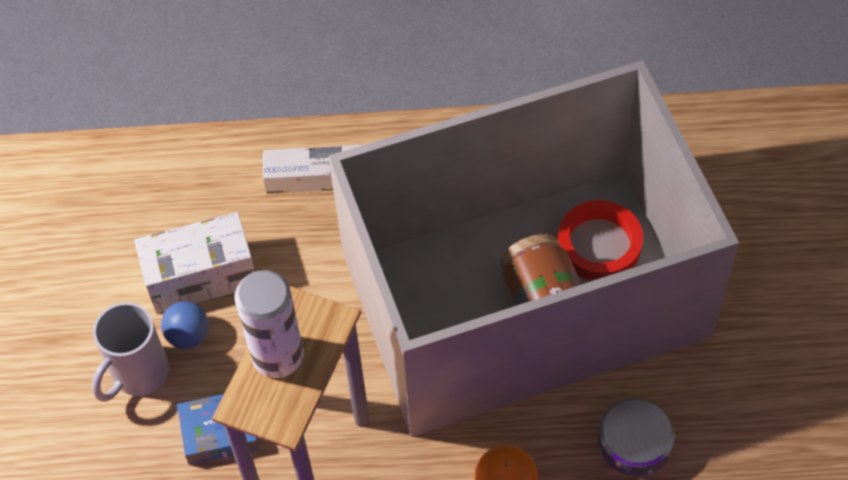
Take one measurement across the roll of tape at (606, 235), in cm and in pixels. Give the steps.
Physical size ~ 9.7 cm
Endpoints: (565, 249), (639, 224)
Apparent size = sqrt((639 - 565)**2 + (249 - 224)**2) = 78 px
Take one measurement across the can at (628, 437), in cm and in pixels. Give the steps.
Physical size ~ 8.5 cm
Endpoints: (598, 437), (674, 437)
Apparent size = 674 - 598 = 76 px
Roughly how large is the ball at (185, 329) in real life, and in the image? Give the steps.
Physical size ~ 5.5 cm
Endpoints: (185, 301), (185, 348)
Apparent size = 348 - 301 = 47 px
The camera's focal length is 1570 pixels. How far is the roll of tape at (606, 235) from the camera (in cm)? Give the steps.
Depth = focal length * physical size / apparent size = 1570 * 9.7 / 78 = 195.2 cm
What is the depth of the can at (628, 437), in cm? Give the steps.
Depth = focal length * physical size / apparent size = 1570 * 8.5 / 76 = 175.6 cm
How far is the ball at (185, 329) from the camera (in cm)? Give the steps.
Depth = focal length * physical size / apparent size = 1570 * 5.5 / 47 = 183.7 cm
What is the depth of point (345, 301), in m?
1.91
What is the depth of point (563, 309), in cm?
167.5
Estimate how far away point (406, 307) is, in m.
1.90
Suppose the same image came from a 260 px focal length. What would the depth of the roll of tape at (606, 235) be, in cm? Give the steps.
Depth = focal length * physical size / apparent size = 260 * 9.7 / 78 = 32.3 cm
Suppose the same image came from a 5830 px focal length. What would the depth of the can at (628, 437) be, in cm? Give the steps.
Depth = focal length * physical size / apparent size = 5830 * 8.5 / 76 = 652.0 cm
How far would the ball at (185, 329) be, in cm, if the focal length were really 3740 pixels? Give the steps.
Depth = focal length * physical size / apparent size = 3740 * 5.5 / 47 = 437.7 cm
